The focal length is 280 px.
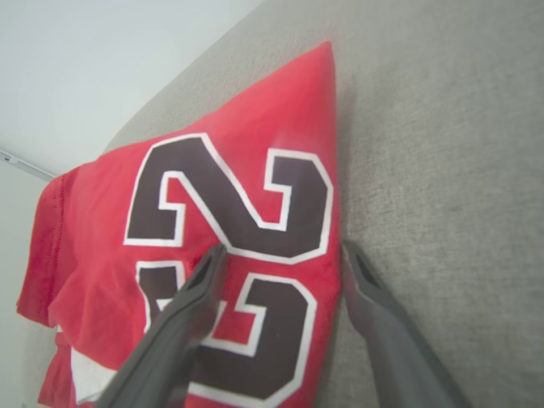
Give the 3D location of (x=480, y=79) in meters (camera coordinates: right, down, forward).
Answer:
(0.076, -0.046, 0.101)

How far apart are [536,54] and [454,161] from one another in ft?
0.14

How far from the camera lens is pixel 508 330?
64 millimetres

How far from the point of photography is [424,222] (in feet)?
0.30

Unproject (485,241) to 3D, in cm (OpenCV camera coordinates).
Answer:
(6.1, 1.0, 7.6)

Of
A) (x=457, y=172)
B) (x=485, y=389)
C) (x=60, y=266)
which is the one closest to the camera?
(x=485, y=389)

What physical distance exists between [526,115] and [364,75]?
8.3cm

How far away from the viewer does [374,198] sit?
0.11 metres

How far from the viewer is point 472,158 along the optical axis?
0.292 ft

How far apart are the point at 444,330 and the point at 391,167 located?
0.06 meters

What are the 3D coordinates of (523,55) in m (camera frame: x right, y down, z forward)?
(0.085, -0.051, 0.093)

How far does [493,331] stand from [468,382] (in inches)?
0.57

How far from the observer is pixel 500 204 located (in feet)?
0.25

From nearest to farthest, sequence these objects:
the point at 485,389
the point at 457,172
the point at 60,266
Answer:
the point at 485,389 < the point at 457,172 < the point at 60,266

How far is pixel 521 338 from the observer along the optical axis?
6.2 cm

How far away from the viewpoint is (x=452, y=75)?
111 mm

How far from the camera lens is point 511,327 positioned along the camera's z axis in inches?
2.53

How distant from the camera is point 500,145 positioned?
8.5 cm

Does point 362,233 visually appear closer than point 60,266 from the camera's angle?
Yes

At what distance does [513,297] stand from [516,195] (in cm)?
2.9

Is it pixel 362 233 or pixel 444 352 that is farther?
pixel 362 233

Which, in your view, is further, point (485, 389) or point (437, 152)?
point (437, 152)
